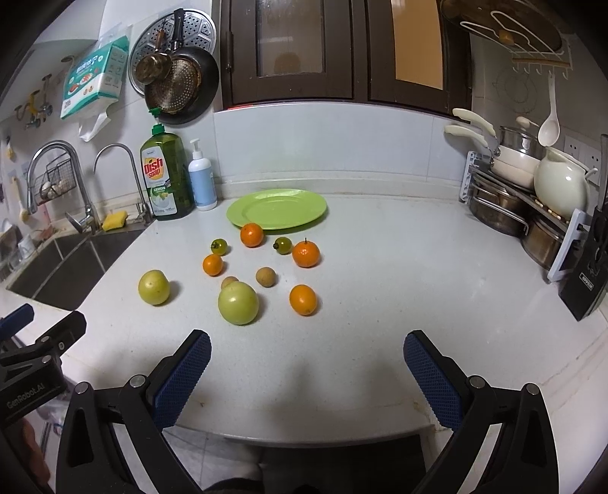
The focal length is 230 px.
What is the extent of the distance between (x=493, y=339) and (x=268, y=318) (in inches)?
11.64

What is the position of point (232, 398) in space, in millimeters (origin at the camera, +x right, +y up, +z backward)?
(-72, -131, -189)

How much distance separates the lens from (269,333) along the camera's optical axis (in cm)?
25.7

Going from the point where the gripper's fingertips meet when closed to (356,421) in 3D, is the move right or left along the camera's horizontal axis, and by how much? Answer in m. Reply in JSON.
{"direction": "right", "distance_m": 0.043}

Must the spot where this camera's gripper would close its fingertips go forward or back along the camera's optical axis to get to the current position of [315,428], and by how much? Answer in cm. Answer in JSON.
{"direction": "forward", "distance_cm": 3.8}

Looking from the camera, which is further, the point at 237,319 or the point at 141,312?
the point at 141,312

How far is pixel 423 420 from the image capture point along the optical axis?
16.1cm

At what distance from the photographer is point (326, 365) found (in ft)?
0.73

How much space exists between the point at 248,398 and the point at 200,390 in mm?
53

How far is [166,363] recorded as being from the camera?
7.5 centimetres

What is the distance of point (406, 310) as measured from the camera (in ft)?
0.91

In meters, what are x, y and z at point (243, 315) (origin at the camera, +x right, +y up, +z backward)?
(-0.072, -0.061, -0.251)

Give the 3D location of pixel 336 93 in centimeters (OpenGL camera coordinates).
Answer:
(7.9, 45.9, -51.7)

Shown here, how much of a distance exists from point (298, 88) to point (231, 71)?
0.655ft

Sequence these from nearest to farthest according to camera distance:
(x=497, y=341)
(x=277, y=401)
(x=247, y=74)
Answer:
(x=277, y=401) < (x=497, y=341) < (x=247, y=74)

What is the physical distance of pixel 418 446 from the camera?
0.15 m

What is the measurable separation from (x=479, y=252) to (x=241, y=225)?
0.48m

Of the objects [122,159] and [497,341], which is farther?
[122,159]

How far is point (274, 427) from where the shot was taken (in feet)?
0.55

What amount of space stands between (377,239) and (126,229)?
693 millimetres

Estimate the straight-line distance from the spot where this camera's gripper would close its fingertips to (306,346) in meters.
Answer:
0.13

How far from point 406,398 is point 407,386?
0.044 feet

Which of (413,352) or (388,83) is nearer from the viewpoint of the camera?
(413,352)

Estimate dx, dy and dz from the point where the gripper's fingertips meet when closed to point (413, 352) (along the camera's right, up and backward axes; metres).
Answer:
(0.048, -0.005, 0.035)

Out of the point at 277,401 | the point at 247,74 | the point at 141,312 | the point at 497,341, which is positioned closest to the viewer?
the point at 277,401

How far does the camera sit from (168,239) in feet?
1.46

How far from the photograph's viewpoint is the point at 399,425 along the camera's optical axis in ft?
0.53
